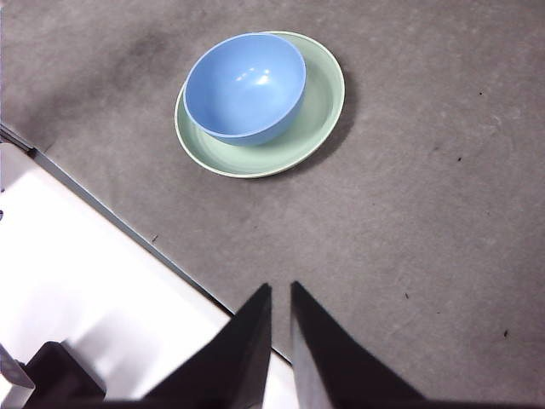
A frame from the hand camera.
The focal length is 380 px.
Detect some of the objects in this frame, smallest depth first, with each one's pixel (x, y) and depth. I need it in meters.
1. black plastic part: [56, 376], 0.372 m
2. light green plate: [324, 89], 0.439 m
3. blue bowl: [247, 89], 0.462 m

